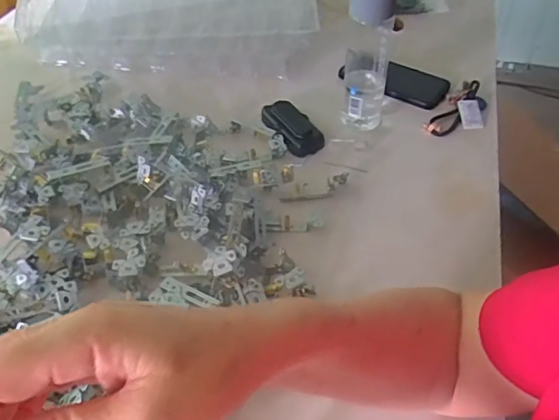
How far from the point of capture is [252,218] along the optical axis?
22.16 inches

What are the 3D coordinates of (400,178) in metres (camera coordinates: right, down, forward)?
(0.162, -0.041, 0.642)

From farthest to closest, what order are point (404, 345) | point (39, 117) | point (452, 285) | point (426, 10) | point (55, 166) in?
point (426, 10) → point (39, 117) → point (55, 166) → point (452, 285) → point (404, 345)

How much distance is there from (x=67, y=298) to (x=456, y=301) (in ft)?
1.200

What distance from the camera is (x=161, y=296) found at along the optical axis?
1.578 ft

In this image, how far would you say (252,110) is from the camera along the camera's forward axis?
0.767 meters

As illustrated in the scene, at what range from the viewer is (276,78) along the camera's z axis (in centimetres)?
80.6

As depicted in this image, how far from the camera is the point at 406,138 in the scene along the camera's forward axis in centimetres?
69.6

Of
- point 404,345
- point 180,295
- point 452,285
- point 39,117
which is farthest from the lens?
point 39,117

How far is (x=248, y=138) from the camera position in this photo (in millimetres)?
695

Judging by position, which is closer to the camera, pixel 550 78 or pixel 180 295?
pixel 180 295

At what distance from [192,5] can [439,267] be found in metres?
0.543

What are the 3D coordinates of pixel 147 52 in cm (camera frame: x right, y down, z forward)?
(-20.7, -24.9, 79.1)

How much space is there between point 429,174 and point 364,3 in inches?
9.09

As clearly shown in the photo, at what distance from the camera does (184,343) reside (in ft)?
0.727

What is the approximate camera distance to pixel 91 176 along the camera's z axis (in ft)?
2.088

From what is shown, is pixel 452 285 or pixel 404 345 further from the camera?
pixel 452 285

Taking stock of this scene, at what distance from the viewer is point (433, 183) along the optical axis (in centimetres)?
63.1

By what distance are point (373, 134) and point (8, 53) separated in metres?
0.631

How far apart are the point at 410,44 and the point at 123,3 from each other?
554 millimetres

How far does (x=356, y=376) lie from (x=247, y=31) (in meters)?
0.591

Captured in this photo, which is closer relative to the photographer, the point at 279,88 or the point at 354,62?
the point at 354,62

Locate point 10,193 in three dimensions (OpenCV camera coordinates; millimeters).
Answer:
(-323, -19, 611)
